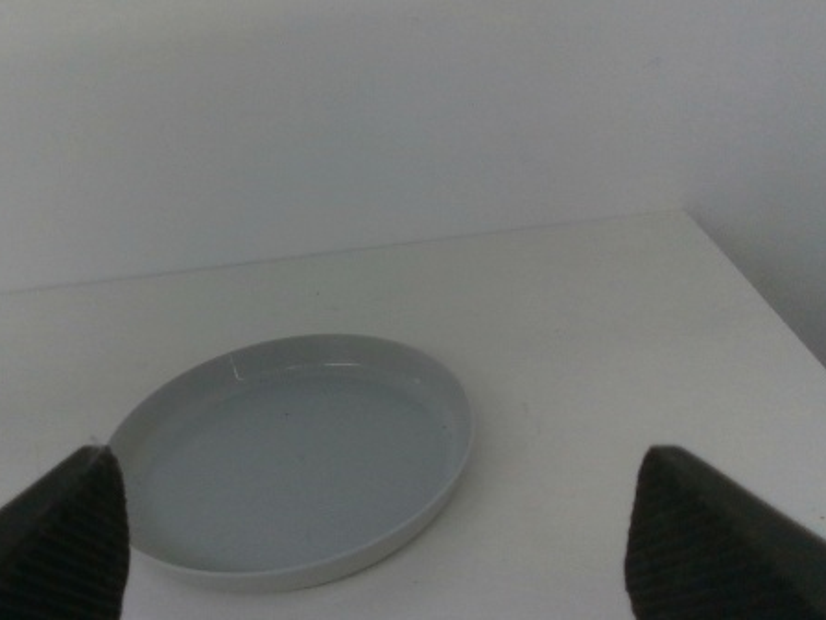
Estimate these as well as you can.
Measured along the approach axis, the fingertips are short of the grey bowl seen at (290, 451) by 0.270 meters.
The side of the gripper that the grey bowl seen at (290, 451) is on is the left.
